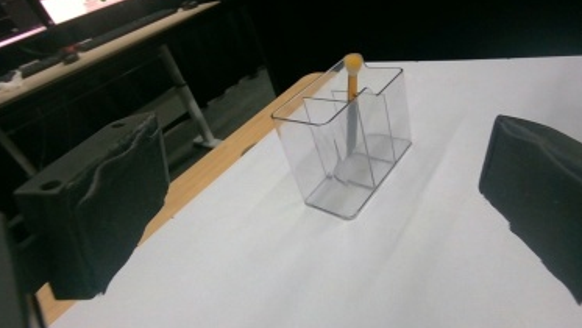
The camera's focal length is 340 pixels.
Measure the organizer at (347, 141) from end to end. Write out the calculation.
Physical size ≈ 12.3 cm
Endpoints: (327, 72), (374, 189)
Apparent size = √((374 - 327)² + (189 - 72)²) = 126 px
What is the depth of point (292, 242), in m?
0.30
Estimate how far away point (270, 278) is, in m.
0.28
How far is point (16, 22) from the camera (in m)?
1.24
